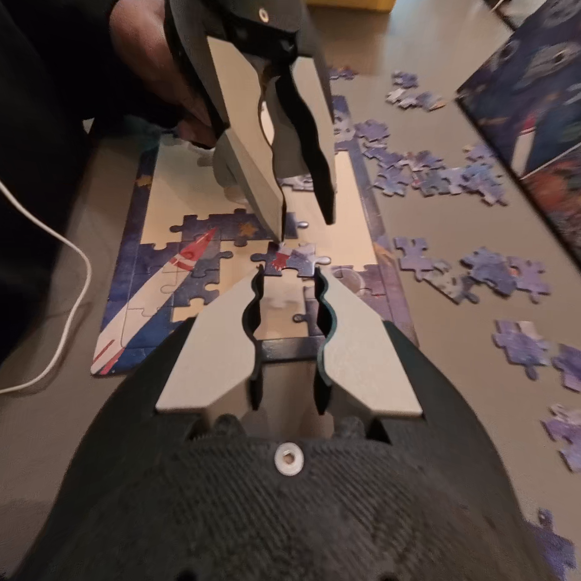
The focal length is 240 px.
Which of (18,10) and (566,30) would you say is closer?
(18,10)

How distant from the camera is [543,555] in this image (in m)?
0.129

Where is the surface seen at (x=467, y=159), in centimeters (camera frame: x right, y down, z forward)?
(18.8, -13.9, 25.9)

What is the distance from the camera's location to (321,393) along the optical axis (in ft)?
0.254

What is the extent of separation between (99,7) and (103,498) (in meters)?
0.283

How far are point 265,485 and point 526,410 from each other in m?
0.198

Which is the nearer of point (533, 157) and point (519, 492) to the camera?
point (519, 492)

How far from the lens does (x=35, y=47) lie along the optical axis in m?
0.185

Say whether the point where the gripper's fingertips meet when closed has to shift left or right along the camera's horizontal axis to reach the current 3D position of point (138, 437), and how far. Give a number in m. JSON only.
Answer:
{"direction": "left", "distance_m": 0.036}

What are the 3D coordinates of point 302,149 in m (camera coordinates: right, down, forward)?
(0.008, -0.097, 0.167)

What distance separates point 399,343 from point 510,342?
154 mm

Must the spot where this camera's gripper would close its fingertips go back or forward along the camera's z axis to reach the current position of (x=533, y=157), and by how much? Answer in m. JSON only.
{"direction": "forward", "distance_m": 0.084}

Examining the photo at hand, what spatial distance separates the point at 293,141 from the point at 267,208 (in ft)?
0.221

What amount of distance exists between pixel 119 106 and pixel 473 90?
381mm

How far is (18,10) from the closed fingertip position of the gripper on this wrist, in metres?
0.265

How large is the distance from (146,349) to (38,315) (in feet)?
0.258

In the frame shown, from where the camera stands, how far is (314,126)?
155 millimetres

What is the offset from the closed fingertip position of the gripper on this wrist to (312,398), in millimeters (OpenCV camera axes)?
(14, 83, 2)

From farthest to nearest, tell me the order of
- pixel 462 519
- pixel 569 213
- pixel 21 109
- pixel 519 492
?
pixel 569 213
pixel 21 109
pixel 519 492
pixel 462 519

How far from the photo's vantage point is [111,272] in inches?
7.11

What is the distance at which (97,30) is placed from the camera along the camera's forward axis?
176 mm

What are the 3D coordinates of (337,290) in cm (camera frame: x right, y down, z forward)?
(2.1, 0.0, 11.0)

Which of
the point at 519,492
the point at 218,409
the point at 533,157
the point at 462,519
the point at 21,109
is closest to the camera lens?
the point at 462,519

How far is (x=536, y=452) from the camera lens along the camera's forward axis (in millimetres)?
149

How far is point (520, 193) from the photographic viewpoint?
242 millimetres

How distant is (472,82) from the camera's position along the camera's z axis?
286 millimetres

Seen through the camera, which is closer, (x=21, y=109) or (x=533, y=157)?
(x=21, y=109)
